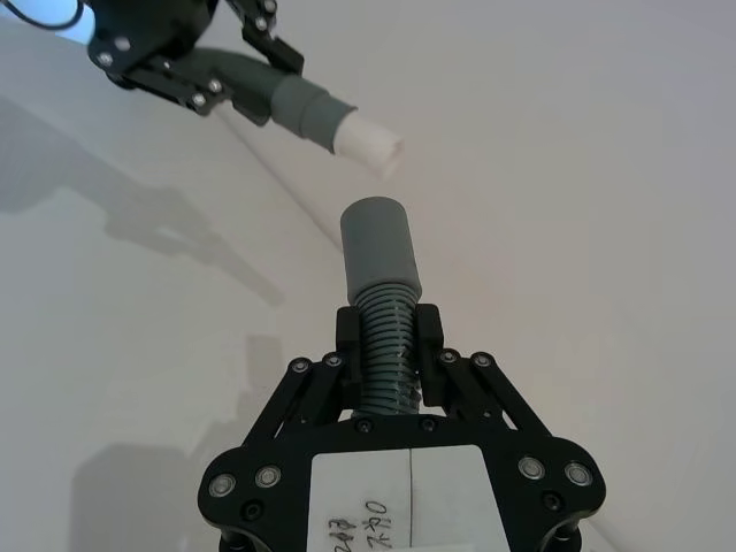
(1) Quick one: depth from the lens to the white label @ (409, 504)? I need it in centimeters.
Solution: 9.9 cm
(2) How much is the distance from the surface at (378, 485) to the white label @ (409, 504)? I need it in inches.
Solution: 0.3 in
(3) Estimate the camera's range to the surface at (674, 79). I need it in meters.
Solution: 0.368 m
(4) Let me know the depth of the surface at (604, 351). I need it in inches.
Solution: 14.7 in
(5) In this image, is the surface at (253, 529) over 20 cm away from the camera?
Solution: no
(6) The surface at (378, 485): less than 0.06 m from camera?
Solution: no
